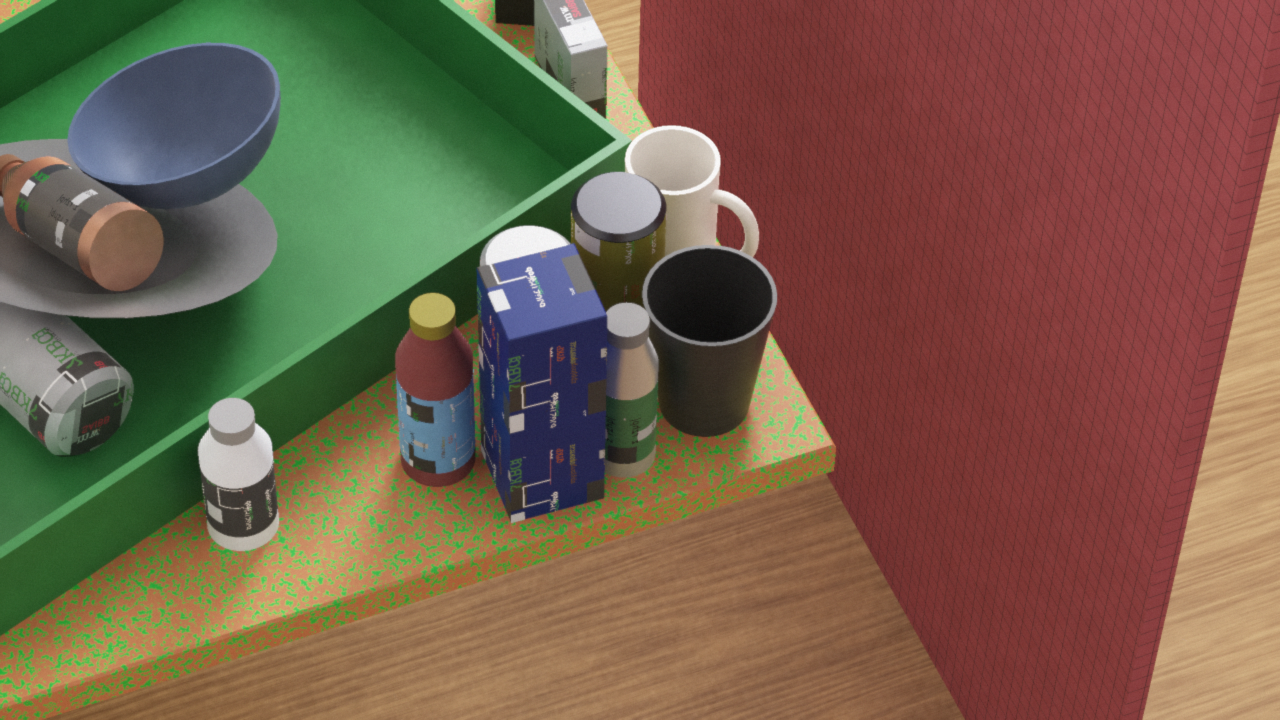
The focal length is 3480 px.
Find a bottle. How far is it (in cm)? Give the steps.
Pixel: (80, 221)
Endpoints: (51, 253), (96, 182)
Size in the image = √((96 − 51)² + (253 − 182)²) = 84 px
Real size ≈ 5.8 cm
Depth = focal length × real size ÷ size in the image = 3480 × 5.8 ÷ 84 = 240.3 cm
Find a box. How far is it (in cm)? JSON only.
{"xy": [542, 381], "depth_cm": 227.0}
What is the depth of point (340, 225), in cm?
254.5
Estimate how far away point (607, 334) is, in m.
2.308
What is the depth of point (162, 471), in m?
2.326
